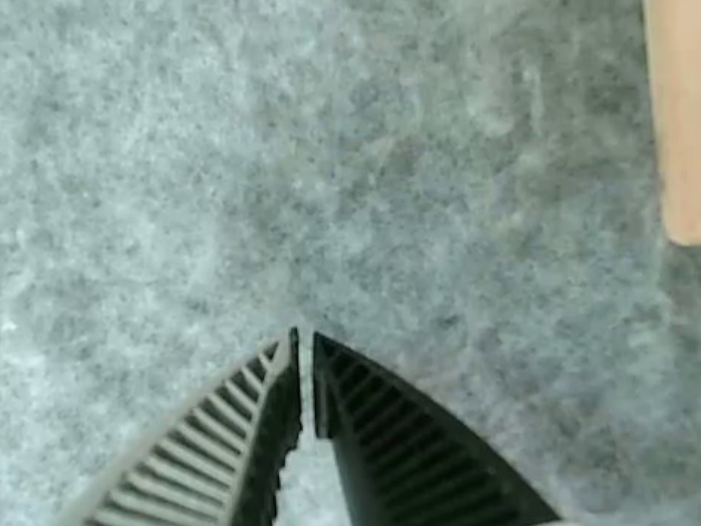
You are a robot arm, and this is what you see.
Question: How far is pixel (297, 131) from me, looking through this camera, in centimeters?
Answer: 12.1 cm

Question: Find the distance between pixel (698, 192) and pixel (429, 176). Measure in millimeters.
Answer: 45 mm

